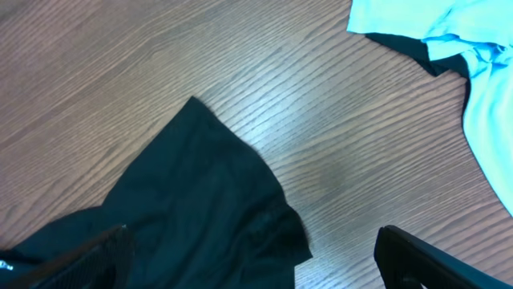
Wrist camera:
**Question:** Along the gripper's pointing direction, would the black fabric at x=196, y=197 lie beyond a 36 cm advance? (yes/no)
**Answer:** no

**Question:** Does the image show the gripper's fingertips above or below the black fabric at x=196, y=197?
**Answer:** below

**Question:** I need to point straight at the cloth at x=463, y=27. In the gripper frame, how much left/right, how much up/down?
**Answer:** right: 22.8 cm, up: 6.9 cm

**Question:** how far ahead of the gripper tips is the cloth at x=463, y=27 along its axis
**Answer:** 23.9 cm

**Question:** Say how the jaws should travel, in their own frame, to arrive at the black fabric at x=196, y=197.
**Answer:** left: 7.8 cm, down: 13.9 cm, forward: 21.4 cm

